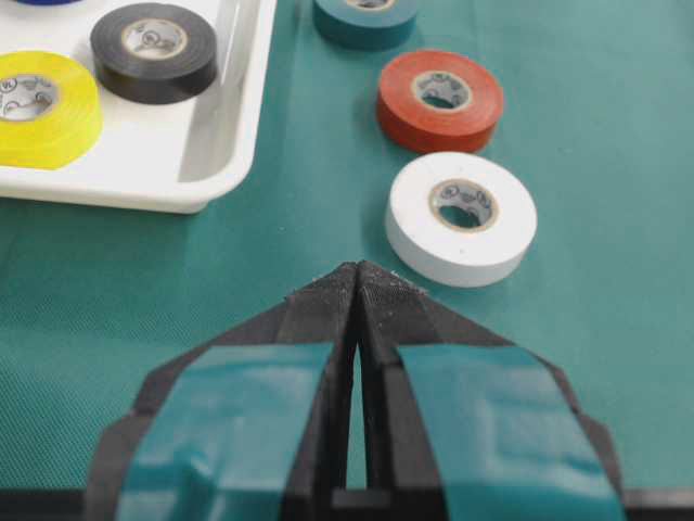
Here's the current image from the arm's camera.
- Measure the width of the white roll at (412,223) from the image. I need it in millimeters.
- 58 mm
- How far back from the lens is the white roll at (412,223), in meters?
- About 0.265 m.
